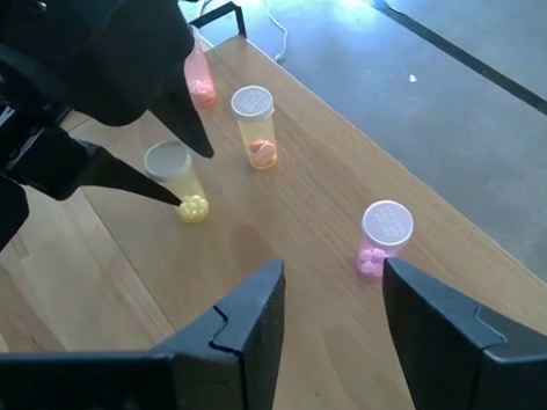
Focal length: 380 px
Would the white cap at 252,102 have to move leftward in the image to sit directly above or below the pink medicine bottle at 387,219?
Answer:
no
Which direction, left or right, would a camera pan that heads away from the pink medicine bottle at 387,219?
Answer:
left
